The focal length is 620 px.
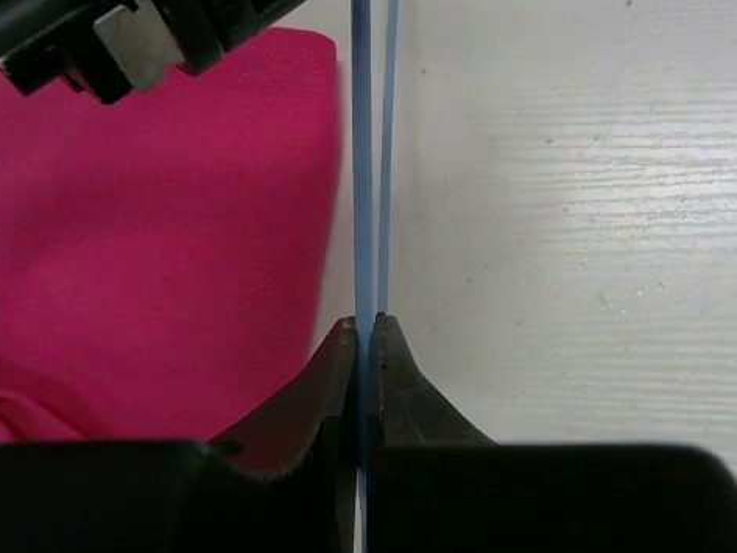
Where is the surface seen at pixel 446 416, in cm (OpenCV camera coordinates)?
(1.1, 2.0, 8.9)

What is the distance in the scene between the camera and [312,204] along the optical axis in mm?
255

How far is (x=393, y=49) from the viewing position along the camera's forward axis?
270mm

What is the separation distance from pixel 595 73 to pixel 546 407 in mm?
132

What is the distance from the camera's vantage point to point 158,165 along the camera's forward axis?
0.258 metres

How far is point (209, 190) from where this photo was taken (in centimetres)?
25.4

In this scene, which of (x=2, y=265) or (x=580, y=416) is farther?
(x=2, y=265)

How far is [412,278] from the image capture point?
25.3 cm

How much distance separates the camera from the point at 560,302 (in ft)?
0.760

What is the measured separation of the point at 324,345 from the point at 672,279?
153 millimetres

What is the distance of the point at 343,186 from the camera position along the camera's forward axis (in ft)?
0.875

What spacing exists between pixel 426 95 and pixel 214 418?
6.28 inches

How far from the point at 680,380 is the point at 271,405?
0.174m

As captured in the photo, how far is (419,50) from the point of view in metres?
0.266

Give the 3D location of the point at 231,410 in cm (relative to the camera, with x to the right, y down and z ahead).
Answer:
(-5.4, 5.3, 24.8)

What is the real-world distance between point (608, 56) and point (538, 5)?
38mm

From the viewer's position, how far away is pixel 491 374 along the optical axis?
0.776ft

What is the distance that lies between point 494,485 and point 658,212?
21.9cm

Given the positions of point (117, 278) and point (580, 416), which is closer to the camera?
point (580, 416)

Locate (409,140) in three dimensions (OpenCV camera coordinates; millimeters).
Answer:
(17, -58, 262)
